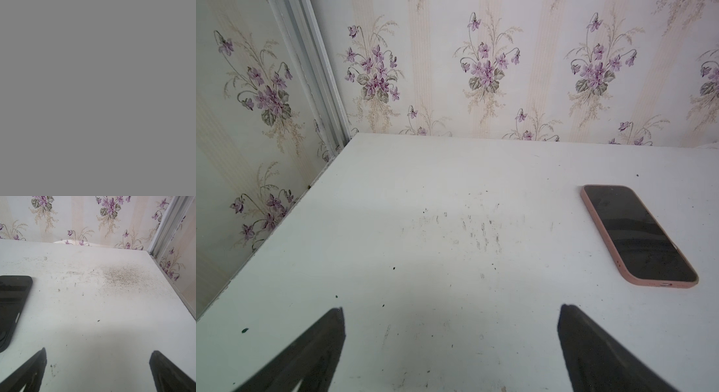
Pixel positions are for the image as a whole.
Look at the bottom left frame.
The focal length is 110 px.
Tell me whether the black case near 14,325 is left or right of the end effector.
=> Left!
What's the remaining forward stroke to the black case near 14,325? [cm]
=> That'd be 7.9 cm.
